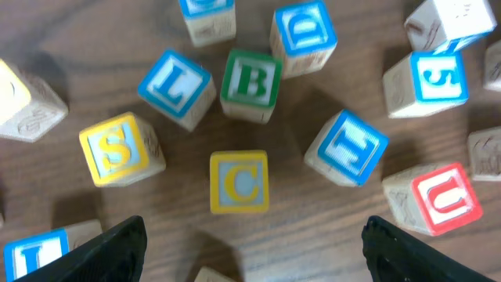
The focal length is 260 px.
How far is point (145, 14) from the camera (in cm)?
17.5
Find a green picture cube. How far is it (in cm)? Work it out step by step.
Pixel: (251, 81)
Endpoints: (223, 81), (277, 91)
Span in the image = sqrt((277 - 223)^2 + (91 - 81)^2) = 55 px
Actual span: about 3.0 cm
Depth = focal length * actual span / span in the image = 260 * 3.0 / 55 = 14.2 cm
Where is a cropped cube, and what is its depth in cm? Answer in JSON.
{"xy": [348, 146], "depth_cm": 13.4}
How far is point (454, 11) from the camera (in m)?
0.149
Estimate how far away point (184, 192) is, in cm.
15.8
